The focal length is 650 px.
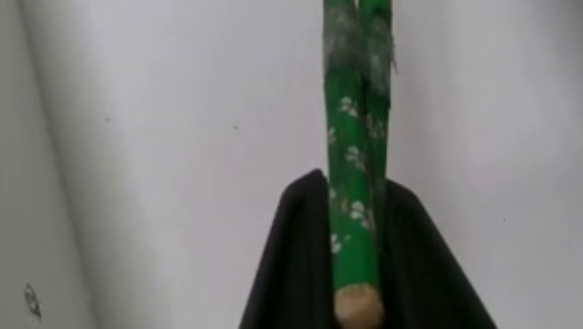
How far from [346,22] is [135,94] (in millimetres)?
186

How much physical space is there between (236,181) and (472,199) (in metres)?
0.099

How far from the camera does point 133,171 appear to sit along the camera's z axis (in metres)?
0.285

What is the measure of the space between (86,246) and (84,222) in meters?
0.011

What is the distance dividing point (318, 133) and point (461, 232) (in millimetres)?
74

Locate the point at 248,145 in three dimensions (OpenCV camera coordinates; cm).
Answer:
(-1.9, -0.8, 28.2)

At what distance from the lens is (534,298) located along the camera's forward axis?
24.7cm

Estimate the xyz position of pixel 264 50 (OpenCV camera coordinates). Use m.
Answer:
(-0.013, -0.051, 0.296)

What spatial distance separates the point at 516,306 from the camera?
0.810 ft

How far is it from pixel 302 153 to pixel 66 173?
4.17 inches

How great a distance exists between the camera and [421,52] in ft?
0.943

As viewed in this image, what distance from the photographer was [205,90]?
0.293 meters

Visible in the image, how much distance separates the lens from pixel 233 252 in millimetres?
267

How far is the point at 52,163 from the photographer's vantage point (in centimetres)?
28.6

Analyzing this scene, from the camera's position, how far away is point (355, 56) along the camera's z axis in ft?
0.409

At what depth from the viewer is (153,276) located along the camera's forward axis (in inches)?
10.56

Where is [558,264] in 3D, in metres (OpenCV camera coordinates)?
(0.105, 0.040, 0.251)
